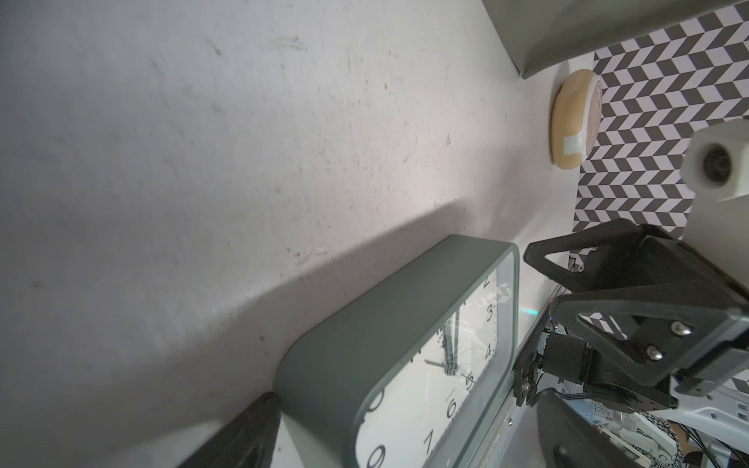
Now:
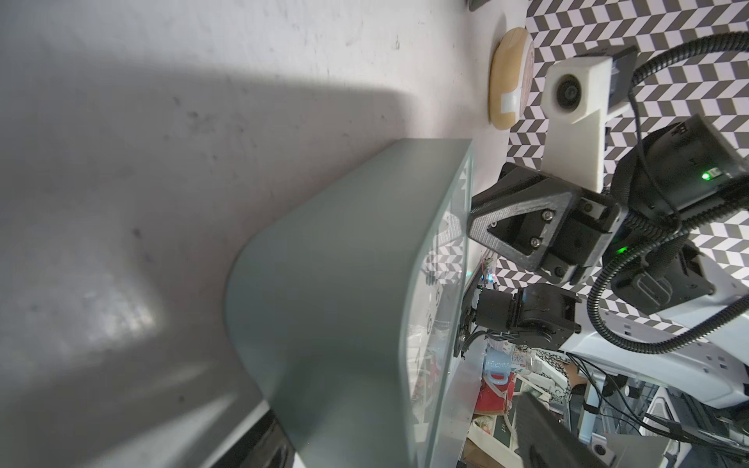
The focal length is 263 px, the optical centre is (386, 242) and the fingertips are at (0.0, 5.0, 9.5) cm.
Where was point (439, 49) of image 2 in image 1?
[490, 124]
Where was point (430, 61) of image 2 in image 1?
[481, 137]
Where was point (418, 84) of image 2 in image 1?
[469, 162]
